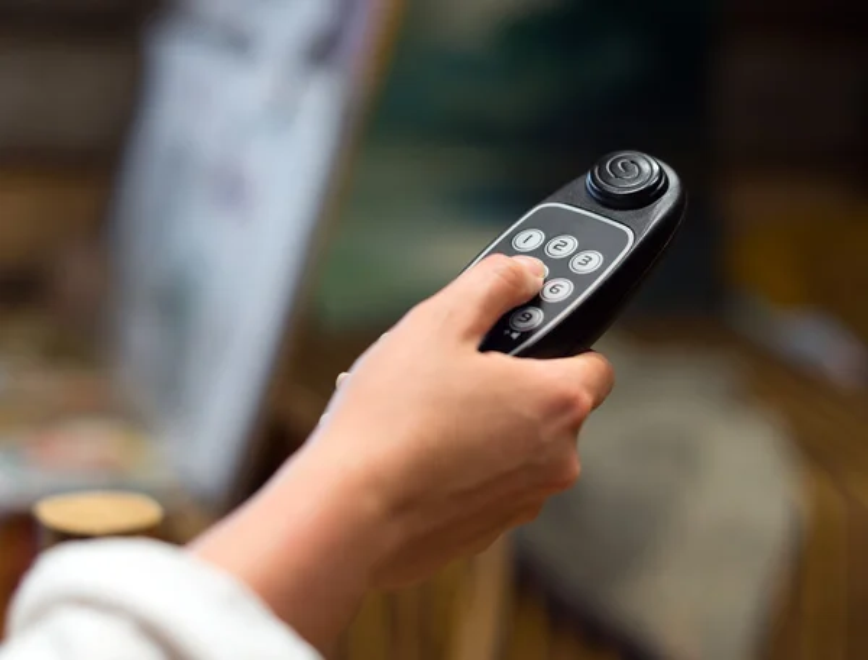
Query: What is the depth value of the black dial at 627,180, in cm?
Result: It's roughly 59.7 centimetres from the lens.
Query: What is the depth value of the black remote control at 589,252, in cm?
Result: It's roughly 57.6 centimetres from the lens.
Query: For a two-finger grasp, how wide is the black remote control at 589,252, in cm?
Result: Maybe 4.2 centimetres.
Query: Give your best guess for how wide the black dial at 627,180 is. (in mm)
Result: It's about 26 millimetres across.
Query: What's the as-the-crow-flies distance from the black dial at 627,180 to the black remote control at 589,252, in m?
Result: Somewhere around 0.036 metres.
